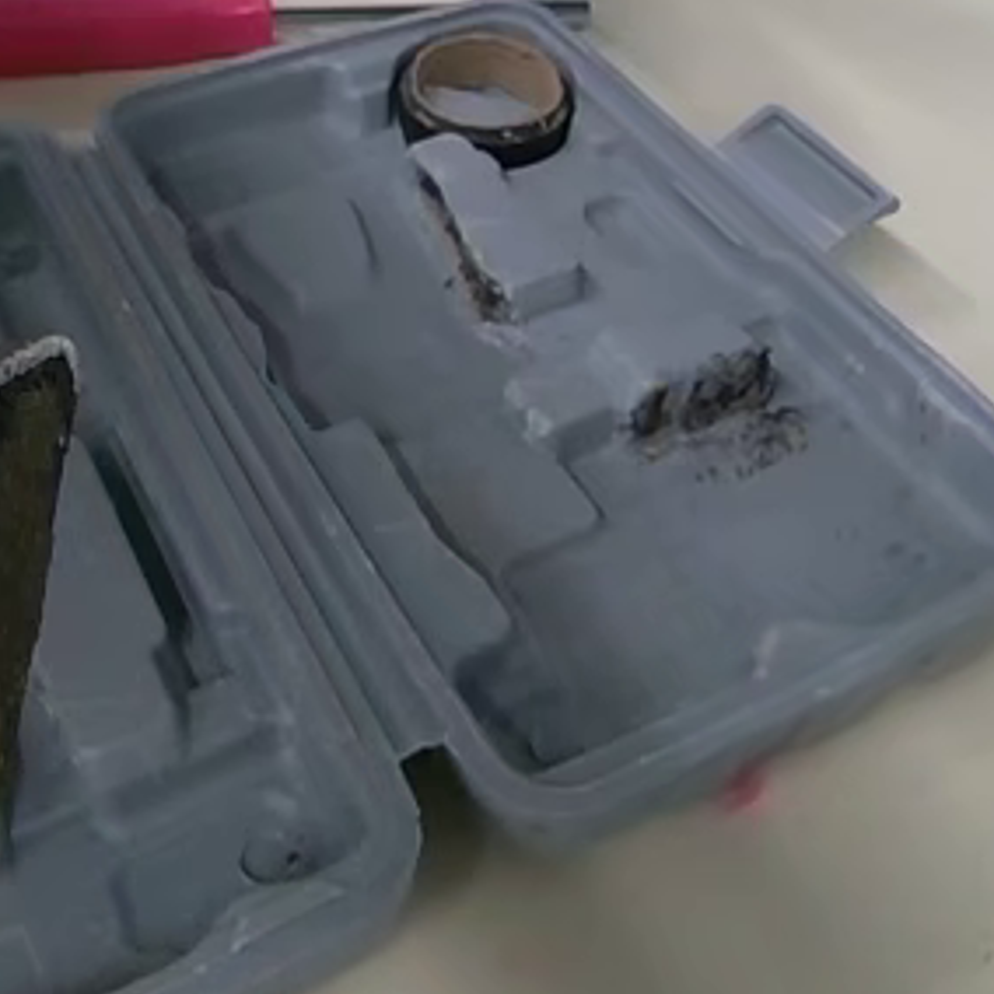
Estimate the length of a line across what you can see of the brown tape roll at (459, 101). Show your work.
True span ~ 4.1 cm
Edge pixels: (397, 101), (572, 101)
Apparent span = 572 - 397 = 175 px
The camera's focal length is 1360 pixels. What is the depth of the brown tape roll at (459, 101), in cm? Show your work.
Distance from the camera = focal length * true span / apparent span = 1360 * 4.1 / 175 = 31.9 cm
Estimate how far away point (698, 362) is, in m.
0.257
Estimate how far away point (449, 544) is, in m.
0.233
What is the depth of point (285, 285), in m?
0.284
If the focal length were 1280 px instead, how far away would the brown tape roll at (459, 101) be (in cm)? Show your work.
Distance from the camera = focal length * true span / apparent span = 1280 * 4.1 / 175 = 30.0 cm
